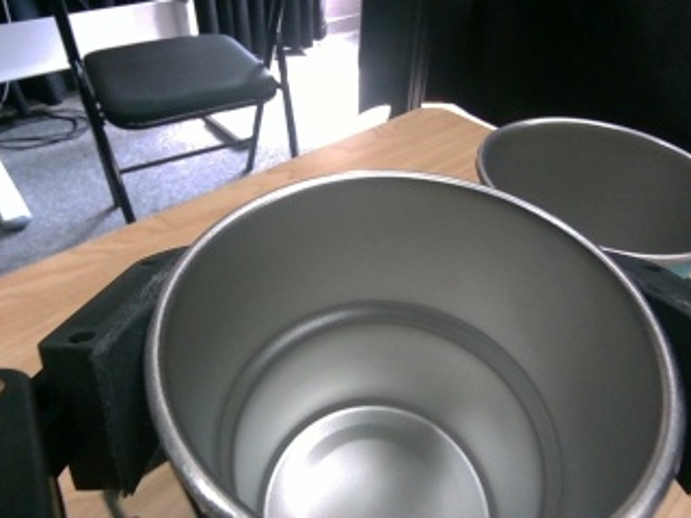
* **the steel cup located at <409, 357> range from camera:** 11 cm
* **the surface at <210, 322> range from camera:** 8 cm
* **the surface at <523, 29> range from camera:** 123 cm
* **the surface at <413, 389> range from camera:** 11 cm
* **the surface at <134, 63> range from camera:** 106 cm
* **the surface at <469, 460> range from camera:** 10 cm
